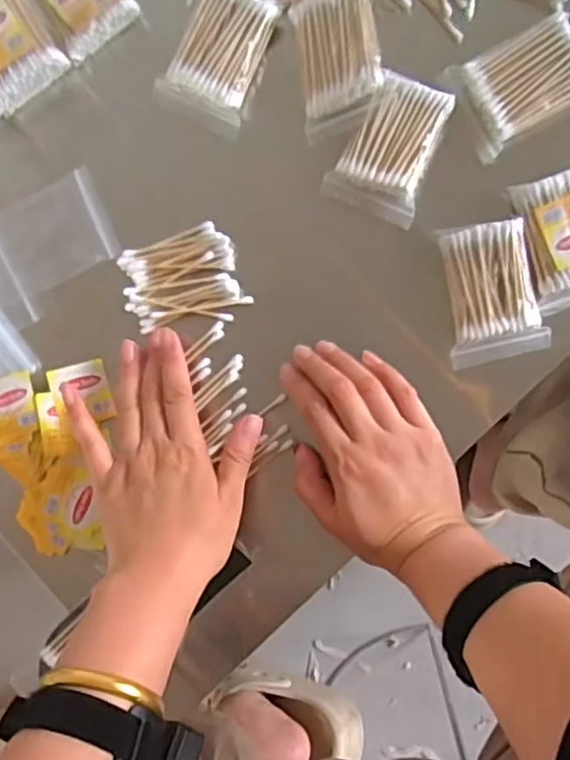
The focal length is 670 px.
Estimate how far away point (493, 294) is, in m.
0.439
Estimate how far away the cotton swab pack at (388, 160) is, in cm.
45.3
